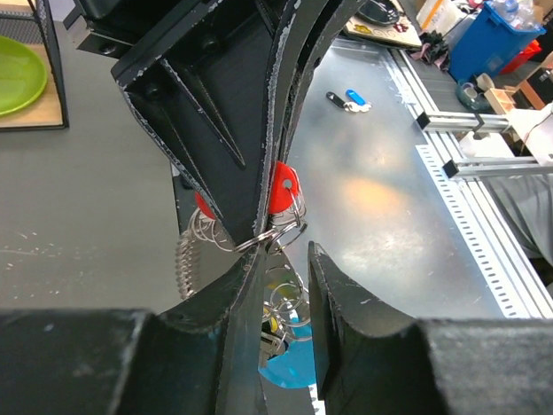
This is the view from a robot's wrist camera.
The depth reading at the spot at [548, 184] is 85.9 cm.
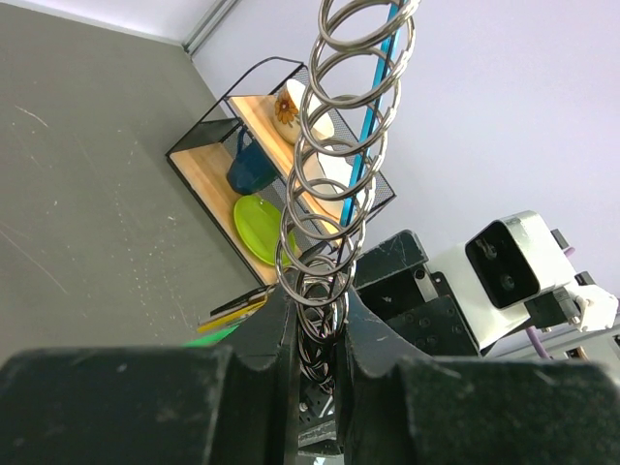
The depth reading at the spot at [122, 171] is 56.2 cm.
